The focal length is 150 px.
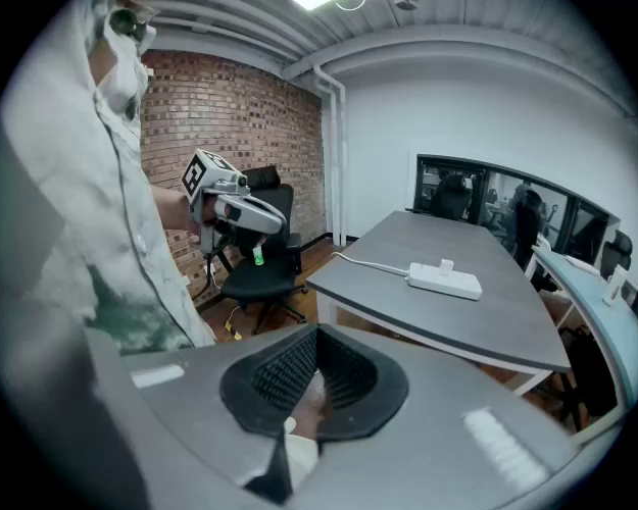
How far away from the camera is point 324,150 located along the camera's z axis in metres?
1.94

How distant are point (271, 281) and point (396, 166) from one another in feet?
5.89

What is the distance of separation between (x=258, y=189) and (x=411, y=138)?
1.70 meters

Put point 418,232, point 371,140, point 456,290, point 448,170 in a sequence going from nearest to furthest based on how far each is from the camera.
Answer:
point 456,290
point 418,232
point 448,170
point 371,140

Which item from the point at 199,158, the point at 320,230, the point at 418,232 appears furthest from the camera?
the point at 320,230

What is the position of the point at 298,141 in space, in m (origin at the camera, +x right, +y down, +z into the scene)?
(-0.240, -1.341, 1.556)

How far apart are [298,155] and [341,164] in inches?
20.81

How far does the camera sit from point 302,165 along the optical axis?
172.6cm

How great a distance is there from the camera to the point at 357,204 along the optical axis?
1995 mm

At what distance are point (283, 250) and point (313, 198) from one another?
1.20 meters

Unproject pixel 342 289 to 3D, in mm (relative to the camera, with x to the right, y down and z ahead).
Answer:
(61, 88, 391)

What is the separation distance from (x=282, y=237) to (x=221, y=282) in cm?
75.7

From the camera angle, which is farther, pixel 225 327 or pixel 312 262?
pixel 312 262

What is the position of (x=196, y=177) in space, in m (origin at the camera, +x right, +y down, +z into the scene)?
(-0.180, -0.112, 0.175)

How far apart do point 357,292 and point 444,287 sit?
0.755 ft

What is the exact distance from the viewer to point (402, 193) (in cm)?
163.4

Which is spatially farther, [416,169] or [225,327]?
[416,169]

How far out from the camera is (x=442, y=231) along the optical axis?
0.74 meters

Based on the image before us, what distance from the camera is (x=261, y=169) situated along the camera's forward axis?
3.121 ft

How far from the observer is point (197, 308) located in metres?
1.11

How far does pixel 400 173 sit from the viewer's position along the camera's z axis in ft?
5.07

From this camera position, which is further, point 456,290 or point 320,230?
point 320,230

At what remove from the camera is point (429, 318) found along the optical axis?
0.28 meters
